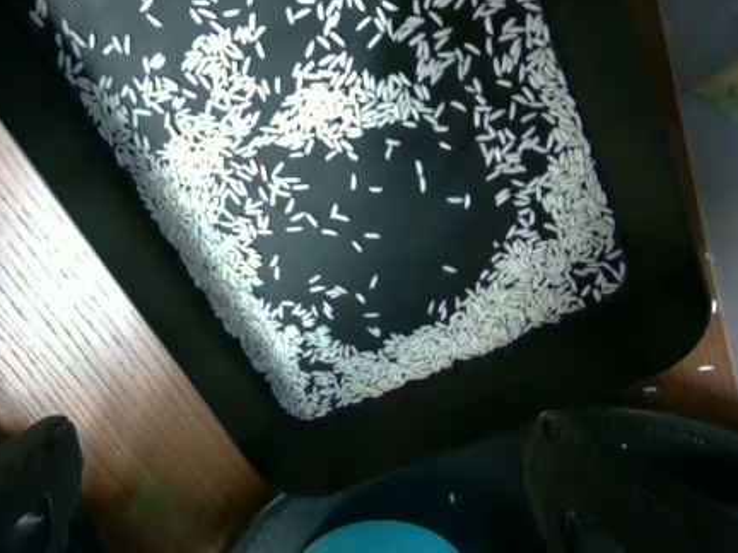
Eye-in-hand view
1. Need depth of the black tray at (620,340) from the camera.
a) 9 inches
b) 5 inches
a
2. Please report the left/right offset of the black tray from the gripper.
a) right 5 inches
b) left 5 inches
a
